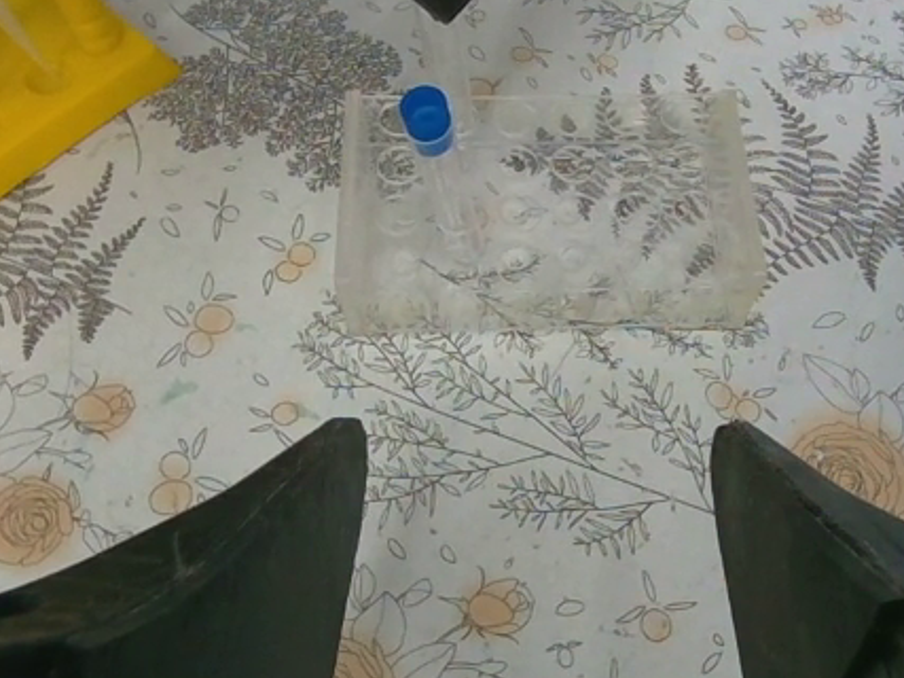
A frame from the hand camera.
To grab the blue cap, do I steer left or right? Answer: Left
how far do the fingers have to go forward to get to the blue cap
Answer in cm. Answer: 11.5cm
